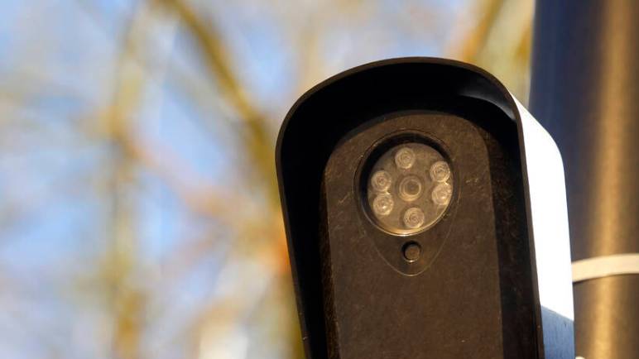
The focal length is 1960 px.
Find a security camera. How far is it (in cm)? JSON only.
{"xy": [434, 312], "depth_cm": 76.3}
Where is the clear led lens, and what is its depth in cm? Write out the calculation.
Pixel: (408, 188)
Edge pixels: (382, 229), (434, 147)
Span in pixels = √((434 − 382)² + (229 − 147)²) = 97 px
True span ≈ 3.9 cm
Depth = focal length × true span / span in pixels = 1960 × 3.9 / 97 = 78.8 cm
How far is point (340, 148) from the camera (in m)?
0.799
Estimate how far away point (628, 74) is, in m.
0.929
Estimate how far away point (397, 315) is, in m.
0.770
